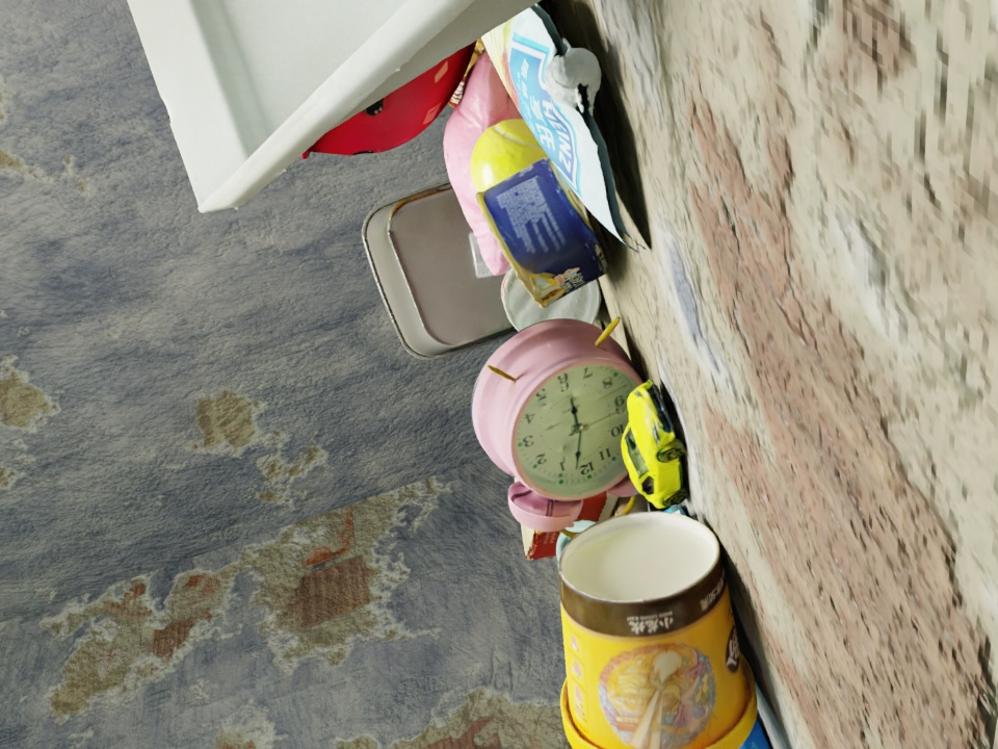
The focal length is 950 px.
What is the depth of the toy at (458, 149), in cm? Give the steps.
Endpoints: (491, 61), (478, 248)
Physical size ≈ 15.7 cm
Apparent size = √((491 − 478)² + (248 − 61)²) = 187 px
Distance from the camera = focal length × physical size ÷ apparent size = 950 × 15.7 ÷ 187 = 79.8 cm
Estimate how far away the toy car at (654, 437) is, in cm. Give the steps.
Endpoints: (635, 388), (674, 505)
Physical size ≈ 7.6 cm
Apparent size = √((674 − 635)² + (505 − 388)²) = 123 px
Distance from the camera = focal length × physical size ÷ apparent size = 950 × 7.6 ÷ 123 = 58.7 cm
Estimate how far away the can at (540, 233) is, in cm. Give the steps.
Endpoints: (512, 174), (574, 291)
Physical size ≈ 8.0 cm
Apparent size = √((574 − 512)² + (291 − 174)²) = 132 px
Distance from the camera = focal length × physical size ÷ apparent size = 950 × 8.0 ÷ 132 = 57.6 cm
